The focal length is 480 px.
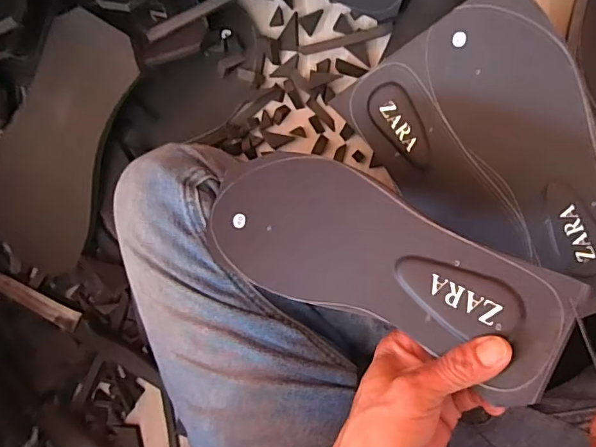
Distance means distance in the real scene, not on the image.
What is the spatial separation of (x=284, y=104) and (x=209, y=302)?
0.218 meters

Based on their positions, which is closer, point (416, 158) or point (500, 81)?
point (500, 81)

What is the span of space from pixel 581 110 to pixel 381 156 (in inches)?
6.50

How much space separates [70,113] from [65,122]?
0.010 meters

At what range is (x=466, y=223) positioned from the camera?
399mm

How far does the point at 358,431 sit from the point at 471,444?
0.153 m

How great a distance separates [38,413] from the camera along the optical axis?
56.6 centimetres

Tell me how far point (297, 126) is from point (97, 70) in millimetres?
178

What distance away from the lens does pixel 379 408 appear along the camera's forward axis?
0.838 feet

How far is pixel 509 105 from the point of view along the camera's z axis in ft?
1.198

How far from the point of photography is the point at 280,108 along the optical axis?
19.18 inches

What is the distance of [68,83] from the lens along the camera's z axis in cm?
45.1

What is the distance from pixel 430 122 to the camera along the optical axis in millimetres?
397

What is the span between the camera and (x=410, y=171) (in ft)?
1.356

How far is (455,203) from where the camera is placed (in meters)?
0.402

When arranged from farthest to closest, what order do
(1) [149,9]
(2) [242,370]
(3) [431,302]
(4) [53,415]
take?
(4) [53,415], (1) [149,9], (2) [242,370], (3) [431,302]

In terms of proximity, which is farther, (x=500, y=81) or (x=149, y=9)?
(x=149, y=9)

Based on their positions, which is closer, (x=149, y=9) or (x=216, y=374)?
(x=216, y=374)

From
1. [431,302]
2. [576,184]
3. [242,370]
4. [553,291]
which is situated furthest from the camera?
[242,370]

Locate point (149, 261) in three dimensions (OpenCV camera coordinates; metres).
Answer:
(-0.111, 0.030, 0.386)

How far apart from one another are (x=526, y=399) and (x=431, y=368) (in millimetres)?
53

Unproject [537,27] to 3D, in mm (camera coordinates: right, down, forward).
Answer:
(180, -147, 344)

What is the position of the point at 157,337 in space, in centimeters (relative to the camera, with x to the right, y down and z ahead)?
(-11.3, 9.5, 40.9)
